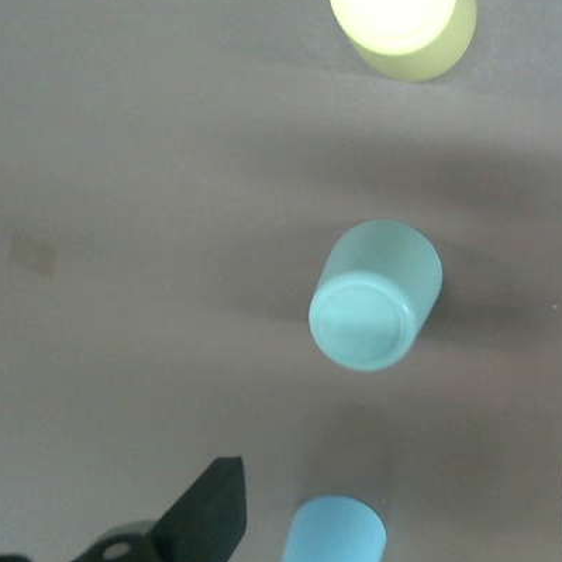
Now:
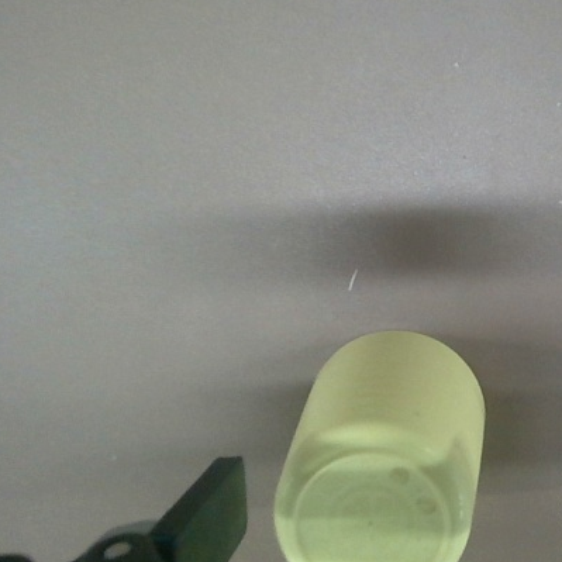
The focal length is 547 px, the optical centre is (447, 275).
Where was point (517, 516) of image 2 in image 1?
[478, 109]
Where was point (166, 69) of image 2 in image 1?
out of view
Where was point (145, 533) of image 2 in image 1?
on the gripper
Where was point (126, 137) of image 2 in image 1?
out of view
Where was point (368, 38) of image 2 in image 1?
out of view
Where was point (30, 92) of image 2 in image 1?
out of view
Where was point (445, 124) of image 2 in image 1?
out of view
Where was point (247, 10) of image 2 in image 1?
out of view
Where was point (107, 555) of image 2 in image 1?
on the gripper
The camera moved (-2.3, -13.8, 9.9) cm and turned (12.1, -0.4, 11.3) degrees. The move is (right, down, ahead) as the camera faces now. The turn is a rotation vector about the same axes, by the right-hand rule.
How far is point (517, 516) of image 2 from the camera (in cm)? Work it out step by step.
Same point in image 1: (478, 109)
Lens distortion: small
Corrected for the turn = (478, 109) rotated by (-12.1, 0.4, -11.3) degrees = (460, 225)
Parallax in y = 225 − 516 = -291 px
Pixels from centre = 225 − 275 = -50 px
Depth = (focal length × move down − pixels from centre × move ahead) ÷ parallax = (547 × (-13.8) − (-50) × 9.9) ÷ (-291) = (-7548.6 − (-495)) ÷ (-291) = -7053.6 ÷ (-291) = 24.2 cm
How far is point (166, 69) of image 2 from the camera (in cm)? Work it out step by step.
Same point in image 1: out of view, so can't triangulate
Estimated depth ≈ 21.7 cm
